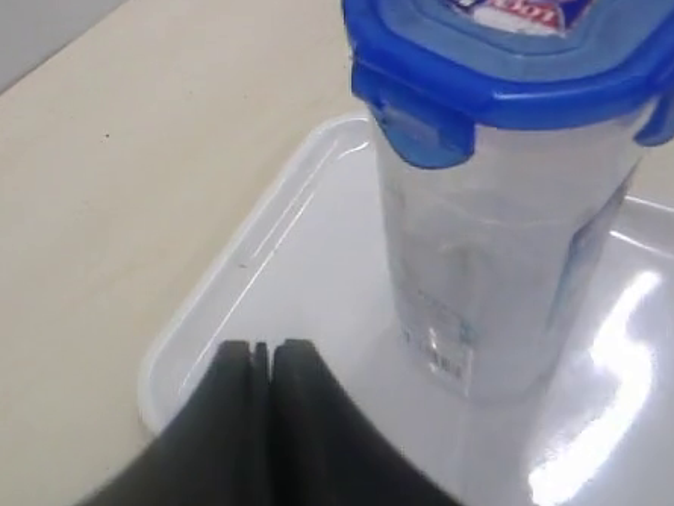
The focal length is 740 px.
**How far away from the viewer does the tray at (250, 294) sit? Answer "NOT_FOUND" if you can't see it.**
Approximately 34.5 cm.

**distance from camera to point (203, 281)?**
34.4 cm from the camera.

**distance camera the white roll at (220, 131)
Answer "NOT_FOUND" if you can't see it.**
NOT_FOUND

**What is the direct line distance between the blue lid at (544, 6) and point (174, 153)? Answer "NOT_FOUND" if you can't see it.**
Roughly 26.4 cm in a straight line.

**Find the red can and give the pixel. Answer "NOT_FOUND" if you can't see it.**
NOT_FOUND

